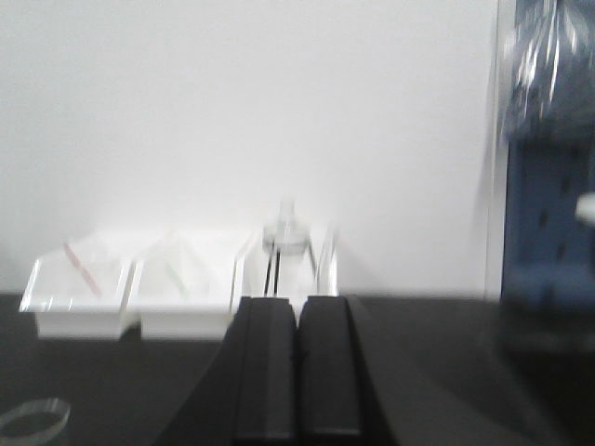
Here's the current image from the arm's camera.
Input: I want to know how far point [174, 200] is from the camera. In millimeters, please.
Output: 889 millimeters
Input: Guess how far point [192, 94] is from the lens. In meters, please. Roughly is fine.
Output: 0.86 meters
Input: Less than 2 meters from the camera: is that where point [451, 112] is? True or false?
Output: true
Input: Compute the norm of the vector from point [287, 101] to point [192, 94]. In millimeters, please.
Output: 177 millimeters
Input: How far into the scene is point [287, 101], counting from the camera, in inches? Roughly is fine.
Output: 33 inches
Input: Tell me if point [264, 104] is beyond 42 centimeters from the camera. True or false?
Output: true
